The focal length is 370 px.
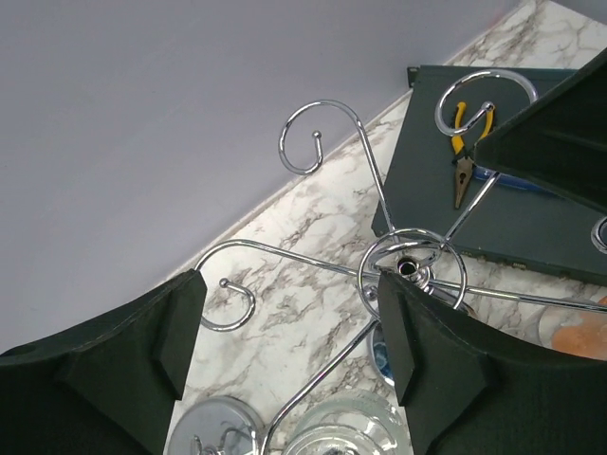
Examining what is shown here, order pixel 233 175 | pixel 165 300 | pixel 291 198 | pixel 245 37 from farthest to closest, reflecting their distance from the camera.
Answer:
pixel 291 198, pixel 233 175, pixel 245 37, pixel 165 300

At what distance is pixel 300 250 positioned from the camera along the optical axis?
0.585 metres

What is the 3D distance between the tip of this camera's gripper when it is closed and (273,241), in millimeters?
459

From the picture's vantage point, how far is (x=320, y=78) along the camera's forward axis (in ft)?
1.726

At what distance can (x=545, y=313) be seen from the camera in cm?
45.0

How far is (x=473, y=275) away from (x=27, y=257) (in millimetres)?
582

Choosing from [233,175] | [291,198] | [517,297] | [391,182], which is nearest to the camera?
[517,297]

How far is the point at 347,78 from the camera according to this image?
0.553m

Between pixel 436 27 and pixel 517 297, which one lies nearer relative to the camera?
pixel 517 297

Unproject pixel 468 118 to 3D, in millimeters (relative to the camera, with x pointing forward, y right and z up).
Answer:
(527, 230, 163)

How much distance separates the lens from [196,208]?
1.895 ft

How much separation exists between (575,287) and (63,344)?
21.06 inches

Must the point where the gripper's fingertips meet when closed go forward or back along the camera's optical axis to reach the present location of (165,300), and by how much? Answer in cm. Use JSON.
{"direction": "back", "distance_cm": 3.8}

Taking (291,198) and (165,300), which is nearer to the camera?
(165,300)

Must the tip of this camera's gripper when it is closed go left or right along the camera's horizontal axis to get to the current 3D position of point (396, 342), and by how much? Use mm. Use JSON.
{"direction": "right", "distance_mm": 36}

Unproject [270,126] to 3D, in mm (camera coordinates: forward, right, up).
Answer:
(541, -52, 154)

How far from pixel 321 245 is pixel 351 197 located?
0.091 metres

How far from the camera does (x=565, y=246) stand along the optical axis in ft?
1.414

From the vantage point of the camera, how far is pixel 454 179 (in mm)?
501

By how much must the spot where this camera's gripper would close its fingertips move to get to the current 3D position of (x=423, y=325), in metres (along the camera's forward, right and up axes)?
(-0.055, 0.037, -0.005)

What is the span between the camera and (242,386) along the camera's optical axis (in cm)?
53.3

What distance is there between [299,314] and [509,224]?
12.08 inches

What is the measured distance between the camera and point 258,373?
1.746 feet

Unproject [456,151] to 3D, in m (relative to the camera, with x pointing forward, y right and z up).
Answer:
(0.506, 0.205, 0.111)

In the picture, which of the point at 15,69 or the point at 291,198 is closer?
the point at 15,69

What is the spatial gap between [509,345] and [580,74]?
116 millimetres

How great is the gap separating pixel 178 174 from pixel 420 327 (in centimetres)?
47.8
